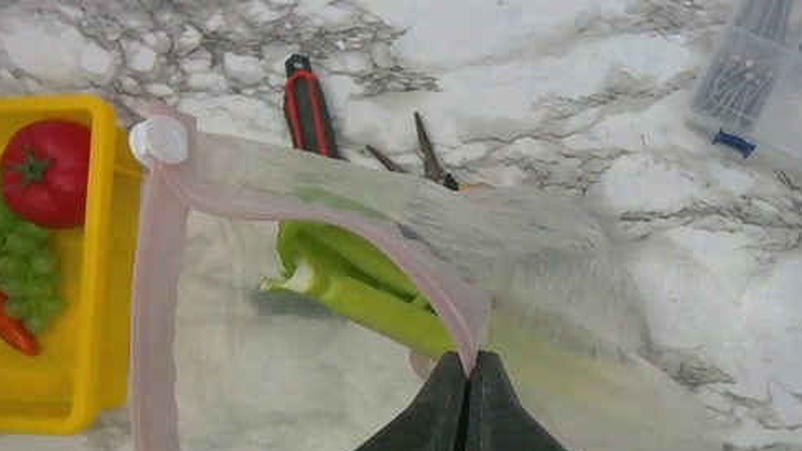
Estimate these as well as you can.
Please work out how wide the tomato located at (x=43, y=162) is. 6.2cm.
Let me know the depth of the tomato located at (x=43, y=162). 46.5cm.
